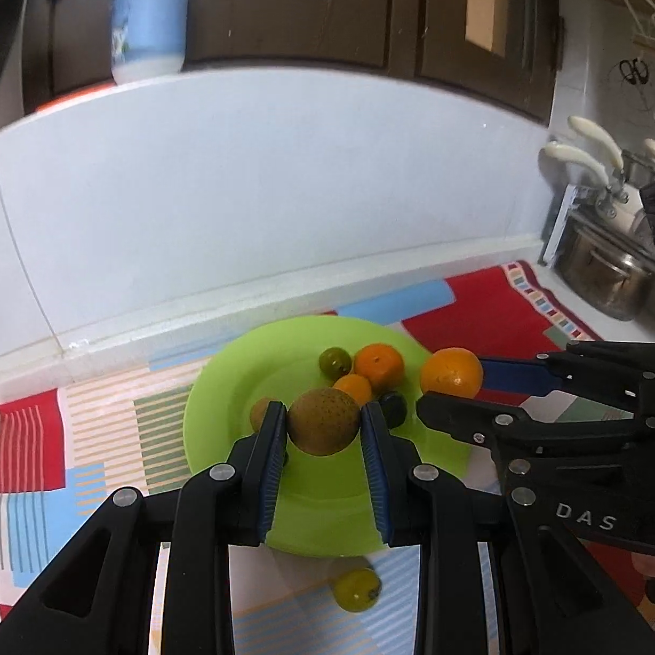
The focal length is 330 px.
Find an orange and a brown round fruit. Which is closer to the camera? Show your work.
Orange: at (453, 371), depth: about 14.0 cm
Brown round fruit: at (322, 417), depth: about 10.9 cm
Comparison: 10.9 < 14.0
Closer: brown round fruit
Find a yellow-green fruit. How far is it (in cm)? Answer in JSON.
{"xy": [354, 590], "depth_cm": 13.6}
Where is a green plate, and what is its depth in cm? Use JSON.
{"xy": [322, 516], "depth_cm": 18.3}
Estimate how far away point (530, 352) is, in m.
0.32
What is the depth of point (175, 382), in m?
0.26
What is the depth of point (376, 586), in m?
0.14
